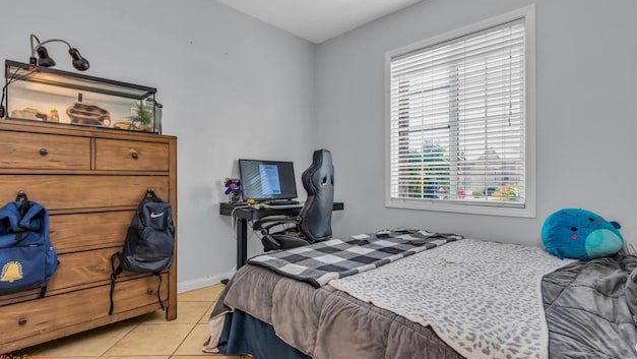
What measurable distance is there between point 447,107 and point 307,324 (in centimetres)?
222

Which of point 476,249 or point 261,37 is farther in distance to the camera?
point 261,37

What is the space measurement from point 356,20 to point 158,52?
191cm

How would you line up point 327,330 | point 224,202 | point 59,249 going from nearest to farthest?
point 327,330
point 59,249
point 224,202

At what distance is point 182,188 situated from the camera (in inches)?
108

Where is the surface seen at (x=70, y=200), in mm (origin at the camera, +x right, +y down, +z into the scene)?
(-1378, 118, 1764)

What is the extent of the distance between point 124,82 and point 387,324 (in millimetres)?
2451

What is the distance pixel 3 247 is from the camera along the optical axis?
4.81ft

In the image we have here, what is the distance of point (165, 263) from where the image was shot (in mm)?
2018

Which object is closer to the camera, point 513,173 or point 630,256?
point 630,256

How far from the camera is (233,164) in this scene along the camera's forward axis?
3.07 m

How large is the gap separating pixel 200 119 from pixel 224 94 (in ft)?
1.20

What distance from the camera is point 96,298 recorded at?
185 centimetres

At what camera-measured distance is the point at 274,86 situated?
11.4 ft

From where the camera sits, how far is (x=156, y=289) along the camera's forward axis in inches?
82.7

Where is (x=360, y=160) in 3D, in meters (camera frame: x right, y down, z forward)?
(0.44, -0.21, 3.39)

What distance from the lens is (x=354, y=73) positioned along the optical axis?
136 inches

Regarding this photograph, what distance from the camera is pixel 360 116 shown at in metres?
3.39

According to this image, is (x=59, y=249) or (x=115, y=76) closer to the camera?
(x=59, y=249)

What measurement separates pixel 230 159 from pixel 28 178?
1.57 meters

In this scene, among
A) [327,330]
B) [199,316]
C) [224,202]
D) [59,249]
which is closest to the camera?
[327,330]

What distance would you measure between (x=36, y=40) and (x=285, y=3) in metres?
1.93

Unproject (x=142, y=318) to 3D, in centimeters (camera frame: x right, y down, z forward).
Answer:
(-121, 96, 218)
